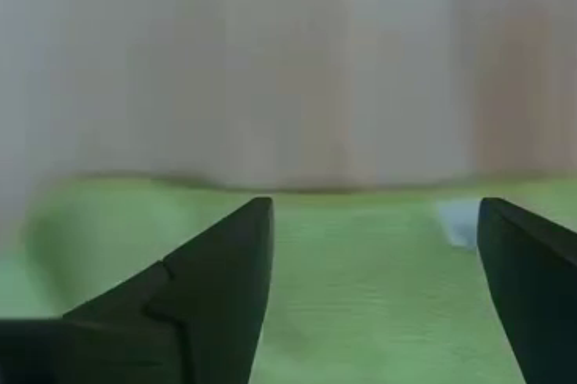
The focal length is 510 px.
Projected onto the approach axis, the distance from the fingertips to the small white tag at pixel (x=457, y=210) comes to 7.1 cm.
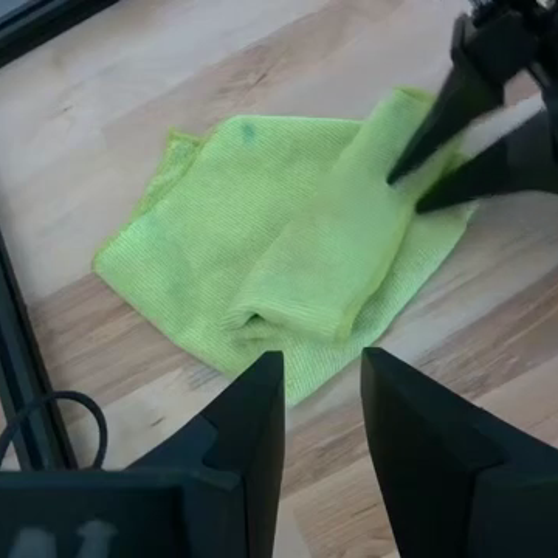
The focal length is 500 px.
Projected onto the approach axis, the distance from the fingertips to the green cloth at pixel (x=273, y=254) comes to 15.1 cm.
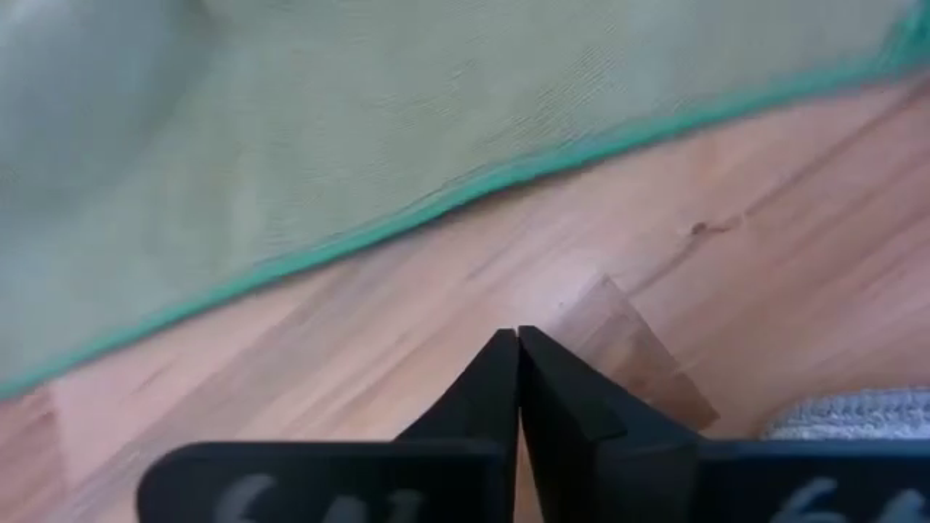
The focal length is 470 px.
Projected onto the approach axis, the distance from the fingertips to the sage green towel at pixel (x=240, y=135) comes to 7.9 cm.
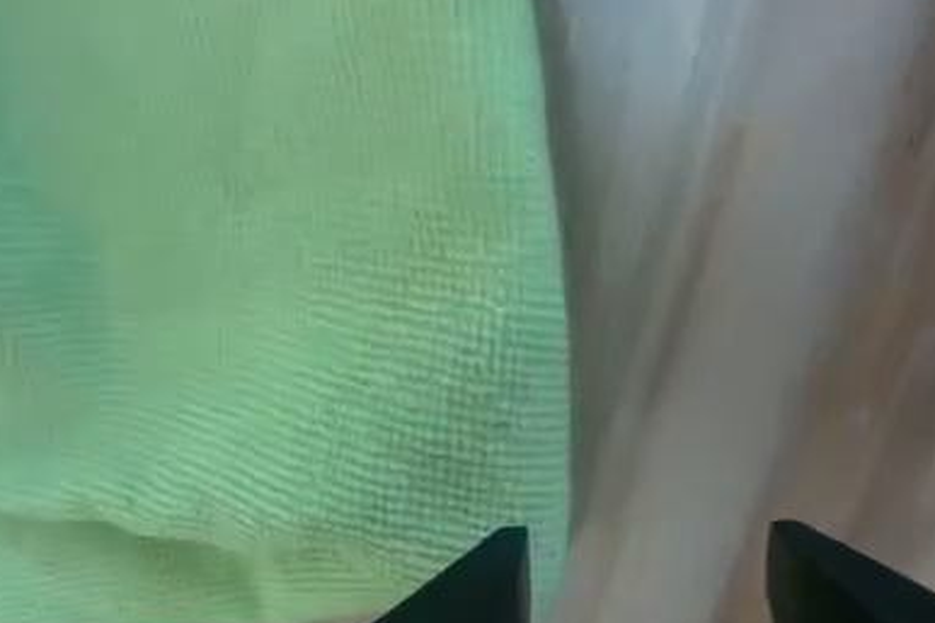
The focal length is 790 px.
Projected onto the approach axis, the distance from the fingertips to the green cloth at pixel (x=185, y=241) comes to 4.4 cm.
